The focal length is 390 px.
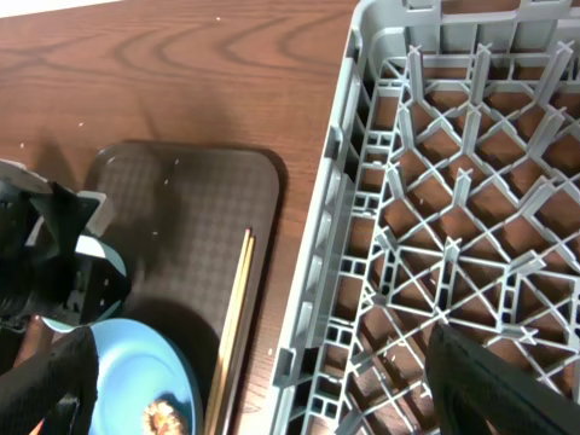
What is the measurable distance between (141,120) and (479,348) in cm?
55.5

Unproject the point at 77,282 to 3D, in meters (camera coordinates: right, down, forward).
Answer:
(-0.198, 0.060, 0.353)

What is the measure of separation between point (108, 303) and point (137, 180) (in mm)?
182

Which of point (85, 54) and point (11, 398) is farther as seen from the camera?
point (85, 54)

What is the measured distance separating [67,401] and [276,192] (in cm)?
36.9

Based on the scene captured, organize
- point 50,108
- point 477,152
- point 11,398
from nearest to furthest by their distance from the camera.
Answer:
point 11,398
point 477,152
point 50,108

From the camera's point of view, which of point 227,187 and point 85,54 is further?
point 85,54

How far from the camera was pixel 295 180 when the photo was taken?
1.467 ft

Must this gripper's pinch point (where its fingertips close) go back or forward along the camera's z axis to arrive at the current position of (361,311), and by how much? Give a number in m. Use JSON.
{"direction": "forward", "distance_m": 0.281}

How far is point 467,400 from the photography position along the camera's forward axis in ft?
0.289

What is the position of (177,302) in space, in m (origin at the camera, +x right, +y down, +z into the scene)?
(-0.134, 0.101, 0.459)

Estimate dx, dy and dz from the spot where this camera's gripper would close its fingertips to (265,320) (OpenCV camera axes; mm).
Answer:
(-21, 76, 323)

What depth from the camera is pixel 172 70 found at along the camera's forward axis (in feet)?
1.818

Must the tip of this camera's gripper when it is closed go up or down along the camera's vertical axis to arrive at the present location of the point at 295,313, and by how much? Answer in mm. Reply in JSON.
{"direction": "down", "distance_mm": 41}

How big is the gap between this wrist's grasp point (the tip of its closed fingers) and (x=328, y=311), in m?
0.292

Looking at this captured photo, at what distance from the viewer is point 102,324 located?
430 millimetres

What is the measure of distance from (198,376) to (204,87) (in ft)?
1.201

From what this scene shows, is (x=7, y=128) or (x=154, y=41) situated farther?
(x=7, y=128)

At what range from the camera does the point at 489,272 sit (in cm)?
35.3

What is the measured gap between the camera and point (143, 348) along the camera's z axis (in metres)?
0.439

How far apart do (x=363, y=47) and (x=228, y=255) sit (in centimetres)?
25.9

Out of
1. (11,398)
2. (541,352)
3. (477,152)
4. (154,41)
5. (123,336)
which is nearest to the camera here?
(11,398)

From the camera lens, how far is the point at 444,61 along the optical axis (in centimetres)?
40.6

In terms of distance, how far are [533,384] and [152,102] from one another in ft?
1.876

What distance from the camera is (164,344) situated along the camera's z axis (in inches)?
15.79

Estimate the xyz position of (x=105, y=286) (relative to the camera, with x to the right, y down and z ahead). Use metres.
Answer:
(-0.187, 0.070, 0.386)

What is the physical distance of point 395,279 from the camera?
0.373 metres
